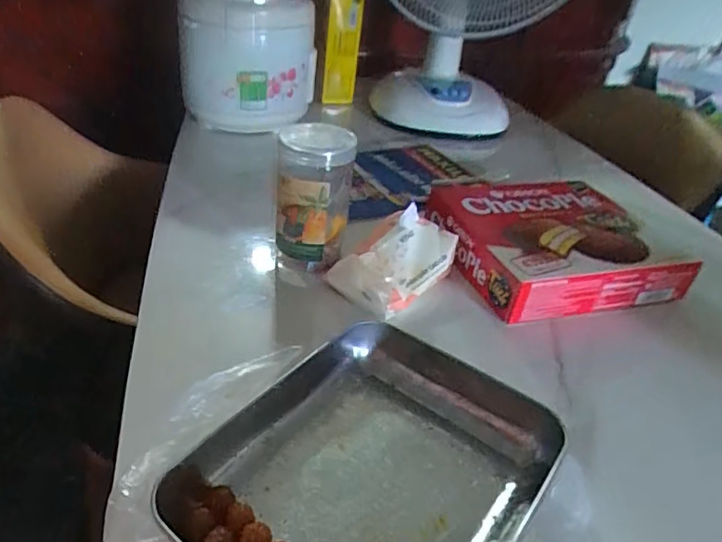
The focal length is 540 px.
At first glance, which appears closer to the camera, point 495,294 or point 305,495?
point 305,495

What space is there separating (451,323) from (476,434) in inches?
7.10

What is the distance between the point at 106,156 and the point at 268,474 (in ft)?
2.329

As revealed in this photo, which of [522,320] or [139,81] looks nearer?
[522,320]

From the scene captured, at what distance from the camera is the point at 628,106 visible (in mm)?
1020

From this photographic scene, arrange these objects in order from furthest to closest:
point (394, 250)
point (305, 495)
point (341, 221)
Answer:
point (341, 221)
point (394, 250)
point (305, 495)

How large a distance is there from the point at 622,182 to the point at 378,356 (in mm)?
658

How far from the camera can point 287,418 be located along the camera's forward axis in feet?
1.403

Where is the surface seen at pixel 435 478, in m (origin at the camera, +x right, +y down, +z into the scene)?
(0.057, 0.159, 0.422)

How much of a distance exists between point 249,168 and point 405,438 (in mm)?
697

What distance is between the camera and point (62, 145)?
0.844m

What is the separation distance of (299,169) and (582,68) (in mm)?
1001

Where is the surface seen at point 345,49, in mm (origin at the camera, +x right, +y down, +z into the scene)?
(-35, -474, 1159)

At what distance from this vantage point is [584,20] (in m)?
1.126

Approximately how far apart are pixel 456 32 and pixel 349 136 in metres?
0.541

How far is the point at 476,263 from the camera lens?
2.069 ft

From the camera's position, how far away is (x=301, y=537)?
0.373 metres

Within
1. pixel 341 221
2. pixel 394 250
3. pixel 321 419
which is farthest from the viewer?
pixel 341 221

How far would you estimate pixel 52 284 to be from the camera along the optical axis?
0.561 metres

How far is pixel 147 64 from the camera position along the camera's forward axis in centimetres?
102.5

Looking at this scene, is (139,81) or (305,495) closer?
(305,495)

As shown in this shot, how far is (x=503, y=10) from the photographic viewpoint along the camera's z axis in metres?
0.908

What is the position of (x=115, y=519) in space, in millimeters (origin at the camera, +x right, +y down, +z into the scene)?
(-146, 148, 310)
